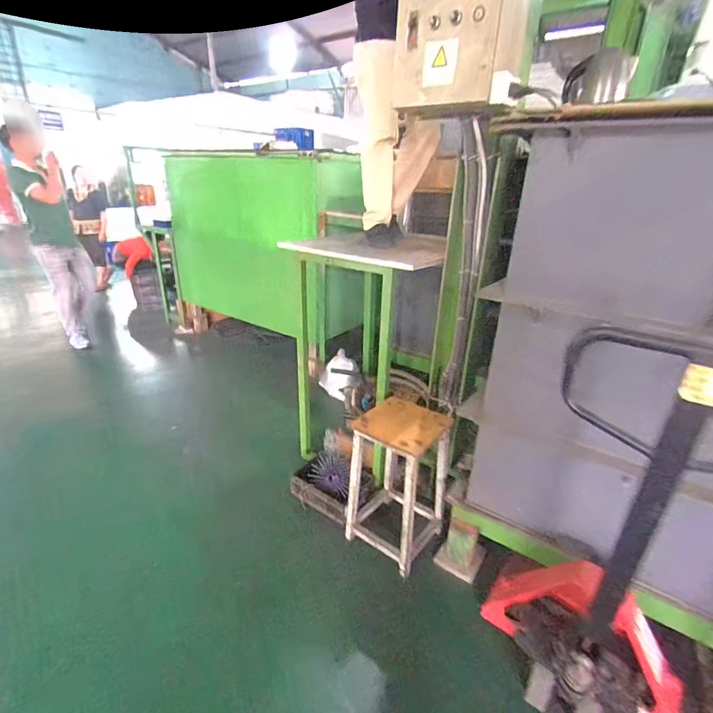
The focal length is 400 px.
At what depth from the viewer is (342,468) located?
195.8cm

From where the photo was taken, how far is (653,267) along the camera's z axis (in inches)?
36.29

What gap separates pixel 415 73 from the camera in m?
1.127

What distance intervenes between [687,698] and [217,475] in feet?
6.599

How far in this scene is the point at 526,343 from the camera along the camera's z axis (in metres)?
1.189

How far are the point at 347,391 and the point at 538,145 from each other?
1653 mm

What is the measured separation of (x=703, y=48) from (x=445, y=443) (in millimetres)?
1332

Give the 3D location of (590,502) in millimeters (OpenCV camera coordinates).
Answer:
(730, 456, 1244)

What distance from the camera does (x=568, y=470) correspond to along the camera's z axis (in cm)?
125.9

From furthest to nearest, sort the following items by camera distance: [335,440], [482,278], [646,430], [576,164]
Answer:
[335,440], [482,278], [576,164], [646,430]

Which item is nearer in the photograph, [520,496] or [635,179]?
[635,179]

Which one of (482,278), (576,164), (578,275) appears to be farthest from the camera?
(482,278)

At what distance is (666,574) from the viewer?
118.3cm

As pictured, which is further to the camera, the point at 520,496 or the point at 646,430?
the point at 520,496

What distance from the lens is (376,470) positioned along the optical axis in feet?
6.123

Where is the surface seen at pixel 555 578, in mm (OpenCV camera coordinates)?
(636, 712, 1276)

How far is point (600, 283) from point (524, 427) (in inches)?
20.45

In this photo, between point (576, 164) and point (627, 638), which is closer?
point (576, 164)

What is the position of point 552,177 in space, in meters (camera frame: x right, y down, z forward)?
(0.487, -0.445, 0.990)

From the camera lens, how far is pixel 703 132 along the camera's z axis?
755 millimetres

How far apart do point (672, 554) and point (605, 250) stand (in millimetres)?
902

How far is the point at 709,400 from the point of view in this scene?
2.042 ft

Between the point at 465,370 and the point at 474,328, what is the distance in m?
0.196
